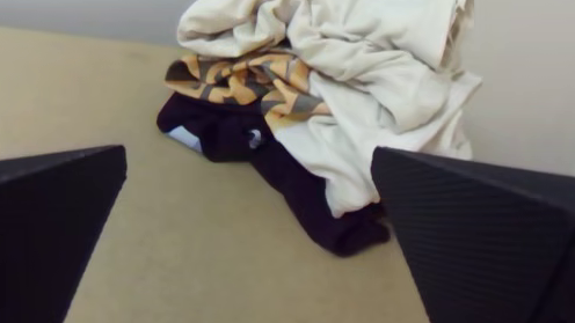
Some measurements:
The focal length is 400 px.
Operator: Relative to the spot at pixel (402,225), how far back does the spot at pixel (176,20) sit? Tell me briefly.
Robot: 46.1 cm farther.
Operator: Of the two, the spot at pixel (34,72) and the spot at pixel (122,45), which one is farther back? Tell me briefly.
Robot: It would be the spot at pixel (122,45).
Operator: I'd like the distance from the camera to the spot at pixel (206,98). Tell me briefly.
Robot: Somewhere near 35.2 cm.
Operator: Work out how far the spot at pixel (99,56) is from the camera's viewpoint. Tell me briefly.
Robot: The spot at pixel (99,56) sits about 46.2 cm away.
